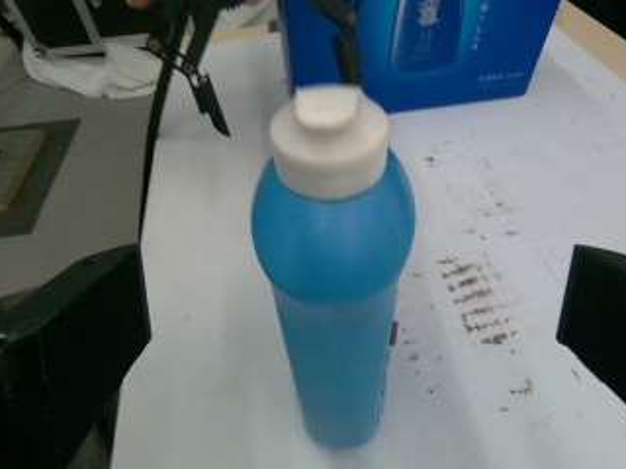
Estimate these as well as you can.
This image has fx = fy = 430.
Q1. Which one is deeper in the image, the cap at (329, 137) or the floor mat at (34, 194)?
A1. The floor mat

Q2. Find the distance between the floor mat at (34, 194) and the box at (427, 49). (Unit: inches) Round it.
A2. ~57 inches

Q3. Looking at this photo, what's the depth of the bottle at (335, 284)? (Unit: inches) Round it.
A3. ~5 inches

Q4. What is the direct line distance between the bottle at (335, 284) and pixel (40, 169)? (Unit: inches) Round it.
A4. ~67 inches

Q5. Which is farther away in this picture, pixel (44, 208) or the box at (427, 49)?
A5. Pixel (44, 208)

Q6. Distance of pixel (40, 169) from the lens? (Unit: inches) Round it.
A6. ~58 inches

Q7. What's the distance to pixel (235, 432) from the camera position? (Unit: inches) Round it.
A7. ~10 inches

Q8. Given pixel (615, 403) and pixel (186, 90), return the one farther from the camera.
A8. Pixel (186, 90)

